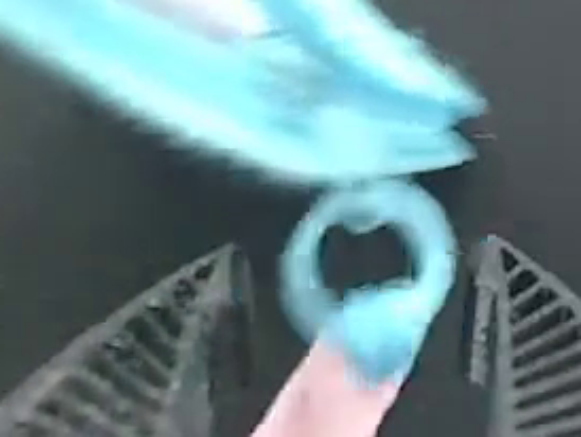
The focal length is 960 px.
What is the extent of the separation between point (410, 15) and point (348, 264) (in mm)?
104

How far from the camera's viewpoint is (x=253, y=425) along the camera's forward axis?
0.787ft

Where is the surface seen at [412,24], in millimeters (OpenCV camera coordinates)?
(42, -67, 326)

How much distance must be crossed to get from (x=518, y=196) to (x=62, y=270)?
136 millimetres

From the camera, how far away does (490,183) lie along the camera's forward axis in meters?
0.294

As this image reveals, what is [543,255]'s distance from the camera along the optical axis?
282mm

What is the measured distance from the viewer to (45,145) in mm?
269

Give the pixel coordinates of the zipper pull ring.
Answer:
[365,242]

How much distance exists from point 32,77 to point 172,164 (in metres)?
0.049

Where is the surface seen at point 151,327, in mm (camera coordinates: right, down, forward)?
(-16, 12, 114)

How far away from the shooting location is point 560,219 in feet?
0.956

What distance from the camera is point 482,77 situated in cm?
31.8

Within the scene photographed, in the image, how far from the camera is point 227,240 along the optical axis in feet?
0.866

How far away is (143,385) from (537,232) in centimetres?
20.4

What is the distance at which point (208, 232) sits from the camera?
26.5 cm
